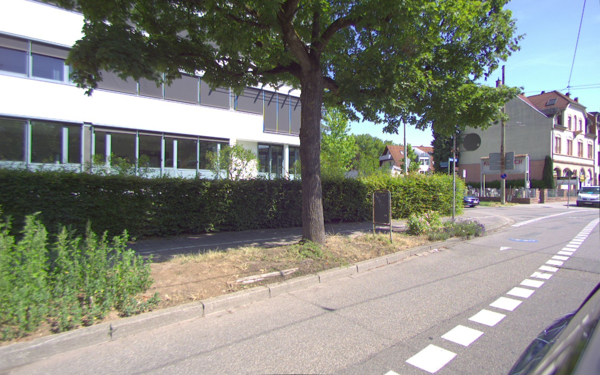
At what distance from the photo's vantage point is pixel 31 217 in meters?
6.56

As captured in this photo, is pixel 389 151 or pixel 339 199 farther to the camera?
pixel 389 151

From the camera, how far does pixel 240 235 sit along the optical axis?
8.72 metres

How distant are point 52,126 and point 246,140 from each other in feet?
32.1

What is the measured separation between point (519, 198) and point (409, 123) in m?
25.9

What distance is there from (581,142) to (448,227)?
51.1m

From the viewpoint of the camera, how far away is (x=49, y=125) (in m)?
15.5

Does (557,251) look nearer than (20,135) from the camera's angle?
Yes

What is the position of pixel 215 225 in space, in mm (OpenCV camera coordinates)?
(-2329, 1156, 8983)

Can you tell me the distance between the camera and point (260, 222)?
32.0ft

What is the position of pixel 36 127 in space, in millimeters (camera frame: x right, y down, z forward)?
(-12789, -2648, 15294)

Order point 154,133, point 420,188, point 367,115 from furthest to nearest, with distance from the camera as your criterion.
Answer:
point 154,133 > point 420,188 > point 367,115

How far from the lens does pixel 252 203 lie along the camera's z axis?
9.54 metres

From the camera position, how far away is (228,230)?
9.17 metres

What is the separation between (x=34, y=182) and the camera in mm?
6639

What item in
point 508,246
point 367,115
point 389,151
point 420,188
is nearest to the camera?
point 367,115

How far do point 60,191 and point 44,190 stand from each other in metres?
0.27

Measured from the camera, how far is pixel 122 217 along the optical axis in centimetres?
758

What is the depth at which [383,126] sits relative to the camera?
1126 centimetres

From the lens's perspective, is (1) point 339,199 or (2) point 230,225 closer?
(2) point 230,225

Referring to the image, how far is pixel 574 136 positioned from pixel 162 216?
5490 centimetres

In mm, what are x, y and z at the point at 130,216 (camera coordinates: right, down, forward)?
(-4103, 762, 7673)

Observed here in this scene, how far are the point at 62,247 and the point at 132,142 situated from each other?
1391 cm
